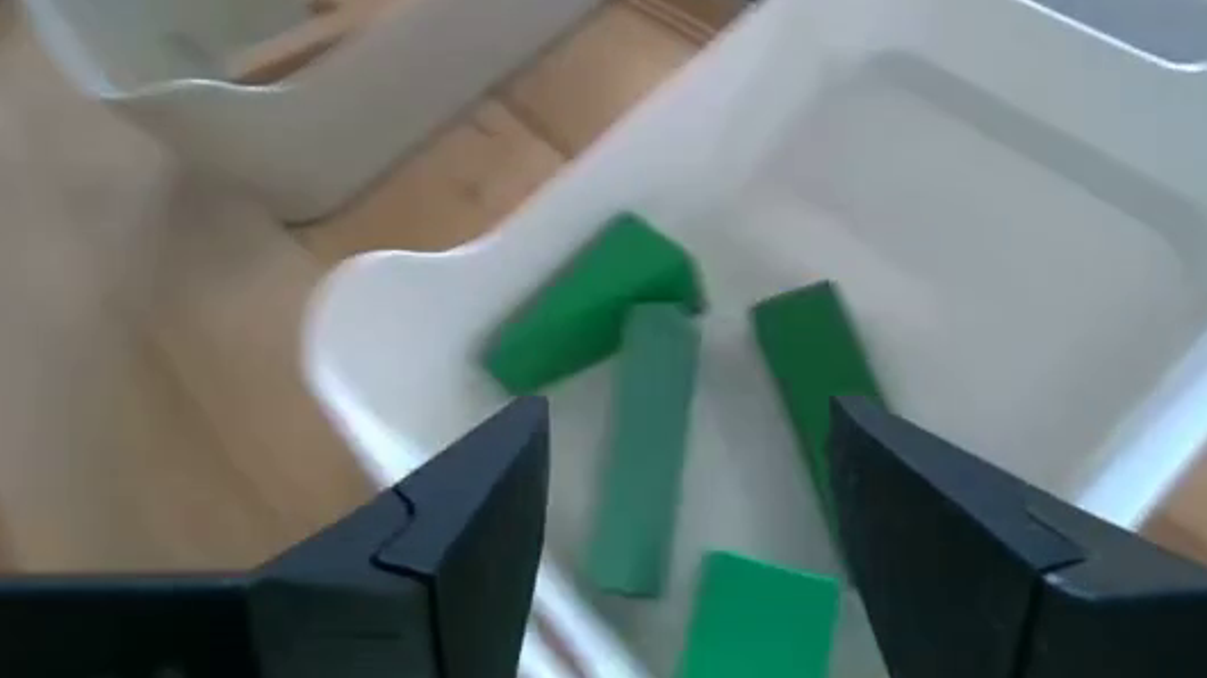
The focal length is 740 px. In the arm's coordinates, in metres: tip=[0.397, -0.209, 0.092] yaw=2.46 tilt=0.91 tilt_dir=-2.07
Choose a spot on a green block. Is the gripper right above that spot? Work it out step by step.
Green block: at (634, 269)
Going straight down, the gripper lands at: (749, 555)
Gap right in the image ≈ -0.023 m
Gap up in the image ≈ 0.070 m
Image right, in the arm's axes = (cos(yaw), sin(yaw)) = (cos(2.46), sin(2.46)) = (-0.777, 0.630)
Image up, in the arm's axes = (-sin(yaw), cos(yaw)) = (-0.630, -0.777)
Move = gap right × image right + gap up × image up = -0.023 × (-0.777, 0.630) + 0.070 × (-0.630, -0.777) = (-0.026, -0.069) m
New position = tip + move = (0.397, -0.209) + (-0.026, -0.069) = (0.371, -0.278) m
Distance to move = √((-0.026)² + (-0.069)²) = 0.074 m
Lined up (within 0.02 m)? 0.074 ≥ 0.02, so no
